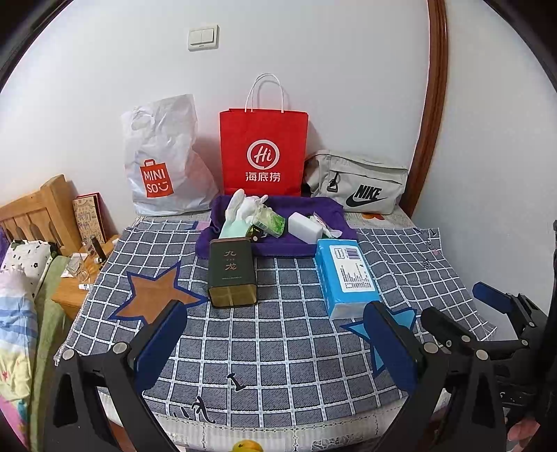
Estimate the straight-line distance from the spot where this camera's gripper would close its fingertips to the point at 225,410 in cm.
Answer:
21.8

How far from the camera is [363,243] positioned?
50.8 cm

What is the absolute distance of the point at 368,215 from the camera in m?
0.636

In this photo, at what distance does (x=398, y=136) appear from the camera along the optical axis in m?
0.626

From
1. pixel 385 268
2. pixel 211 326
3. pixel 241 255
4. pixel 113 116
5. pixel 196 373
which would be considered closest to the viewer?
pixel 196 373

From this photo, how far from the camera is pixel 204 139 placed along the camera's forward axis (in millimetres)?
590

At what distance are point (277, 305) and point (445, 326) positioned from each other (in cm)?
29.1

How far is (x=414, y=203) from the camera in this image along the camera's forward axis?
75.2cm

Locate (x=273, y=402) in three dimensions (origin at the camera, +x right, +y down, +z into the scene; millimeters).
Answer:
(-2, 221, 233)

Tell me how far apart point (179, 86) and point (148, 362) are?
0.691 metres

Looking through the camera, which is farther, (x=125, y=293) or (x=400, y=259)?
(x=400, y=259)

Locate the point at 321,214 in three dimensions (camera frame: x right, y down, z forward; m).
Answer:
(0.131, -0.078, 0.589)

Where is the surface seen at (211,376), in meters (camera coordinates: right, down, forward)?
(-0.092, 0.194, 0.255)

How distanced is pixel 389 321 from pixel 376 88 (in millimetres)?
746

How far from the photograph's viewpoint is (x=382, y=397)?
22.8 cm

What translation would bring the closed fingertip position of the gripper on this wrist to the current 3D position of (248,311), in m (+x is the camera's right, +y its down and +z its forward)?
(-0.046, 0.085, 0.223)

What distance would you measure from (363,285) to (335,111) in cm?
54.1

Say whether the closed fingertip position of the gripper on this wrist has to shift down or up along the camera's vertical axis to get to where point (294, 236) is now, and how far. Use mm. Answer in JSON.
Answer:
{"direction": "up", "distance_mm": 47}

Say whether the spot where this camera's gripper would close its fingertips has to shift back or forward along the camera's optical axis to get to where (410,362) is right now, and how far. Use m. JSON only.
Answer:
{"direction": "back", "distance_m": 0.071}

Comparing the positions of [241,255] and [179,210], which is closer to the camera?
[241,255]

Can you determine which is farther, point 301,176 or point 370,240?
point 301,176

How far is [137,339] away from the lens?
7.0 cm

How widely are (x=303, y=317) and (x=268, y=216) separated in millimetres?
245

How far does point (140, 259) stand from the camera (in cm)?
41.9

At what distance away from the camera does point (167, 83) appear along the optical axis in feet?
1.482

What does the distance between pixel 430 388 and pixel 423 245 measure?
2.037 ft

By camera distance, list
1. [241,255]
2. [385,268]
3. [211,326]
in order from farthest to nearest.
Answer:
1. [385,268]
2. [241,255]
3. [211,326]
